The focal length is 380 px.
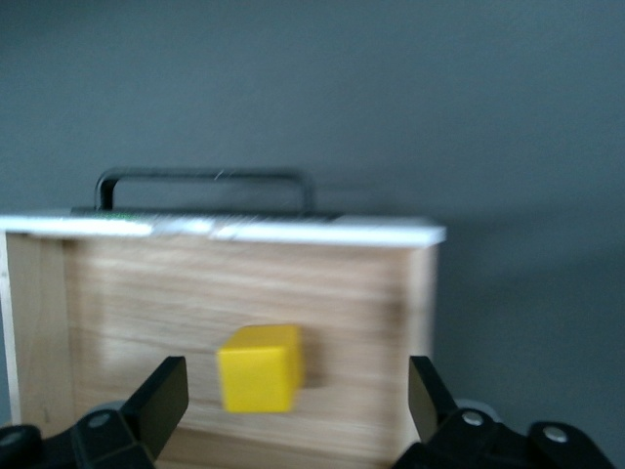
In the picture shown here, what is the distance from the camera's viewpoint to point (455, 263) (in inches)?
15.44

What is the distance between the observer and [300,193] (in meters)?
0.398

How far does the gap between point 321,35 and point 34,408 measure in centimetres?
41.5

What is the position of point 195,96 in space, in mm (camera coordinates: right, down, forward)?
(-124, -145, 391)

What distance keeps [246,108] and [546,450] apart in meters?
0.371

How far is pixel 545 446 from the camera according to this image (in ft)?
0.299

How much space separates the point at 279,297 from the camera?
0.306m

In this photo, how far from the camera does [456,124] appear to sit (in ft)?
1.195

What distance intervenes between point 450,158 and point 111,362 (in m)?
0.369

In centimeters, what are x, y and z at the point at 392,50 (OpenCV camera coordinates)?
(7.3, -17.7, 35.8)

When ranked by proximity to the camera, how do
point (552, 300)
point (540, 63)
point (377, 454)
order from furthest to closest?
point (552, 300) → point (540, 63) → point (377, 454)

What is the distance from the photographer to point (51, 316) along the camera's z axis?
0.317 metres

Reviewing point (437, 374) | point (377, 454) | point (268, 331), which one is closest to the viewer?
point (437, 374)

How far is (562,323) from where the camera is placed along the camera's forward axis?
1.281ft

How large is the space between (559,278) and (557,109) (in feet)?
0.546

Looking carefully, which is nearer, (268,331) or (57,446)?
(57,446)

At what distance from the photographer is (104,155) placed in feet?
1.370

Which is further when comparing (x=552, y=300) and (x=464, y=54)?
(x=552, y=300)

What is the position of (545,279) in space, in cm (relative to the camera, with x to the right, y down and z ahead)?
(23.6, 4.5, 38.4)

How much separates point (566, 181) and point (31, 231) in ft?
1.487

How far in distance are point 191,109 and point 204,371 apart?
0.261 metres

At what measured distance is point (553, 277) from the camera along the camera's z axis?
15.04 inches

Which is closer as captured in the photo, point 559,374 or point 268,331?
point 268,331
